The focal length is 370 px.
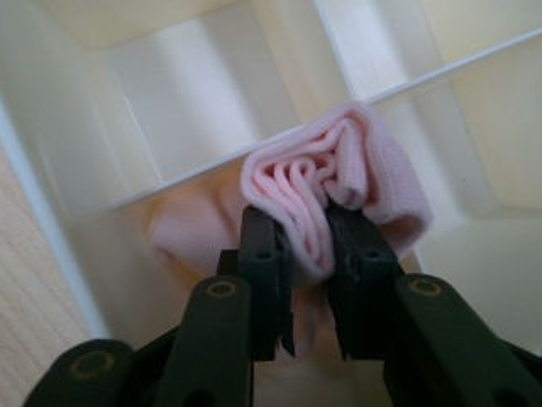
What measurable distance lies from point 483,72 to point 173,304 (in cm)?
14.1

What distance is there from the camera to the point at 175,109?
5.15 inches

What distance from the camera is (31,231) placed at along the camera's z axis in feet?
0.416

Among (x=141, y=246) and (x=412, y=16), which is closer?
(x=141, y=246)

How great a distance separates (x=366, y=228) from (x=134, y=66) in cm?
9.8

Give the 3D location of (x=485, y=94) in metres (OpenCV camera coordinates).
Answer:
(0.082, -0.042, 0.141)

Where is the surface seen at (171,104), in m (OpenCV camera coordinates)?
(-0.035, -0.035, 0.130)

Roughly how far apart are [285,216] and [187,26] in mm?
83

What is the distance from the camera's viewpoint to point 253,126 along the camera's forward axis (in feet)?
0.443

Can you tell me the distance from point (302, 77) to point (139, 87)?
0.059 meters

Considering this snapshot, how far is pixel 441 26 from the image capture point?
5.62 inches

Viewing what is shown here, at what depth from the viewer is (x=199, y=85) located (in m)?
0.132

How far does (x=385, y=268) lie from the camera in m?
0.074

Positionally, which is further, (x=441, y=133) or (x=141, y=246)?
(x=441, y=133)

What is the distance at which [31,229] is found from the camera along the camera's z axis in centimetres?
12.7

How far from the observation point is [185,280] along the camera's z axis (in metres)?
0.121

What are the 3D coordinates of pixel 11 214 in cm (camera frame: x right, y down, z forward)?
(-9.0, 0.4, 12.6)

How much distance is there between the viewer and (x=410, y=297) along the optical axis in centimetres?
6.7

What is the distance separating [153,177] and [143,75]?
0.036 meters

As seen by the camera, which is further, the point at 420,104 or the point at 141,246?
the point at 420,104
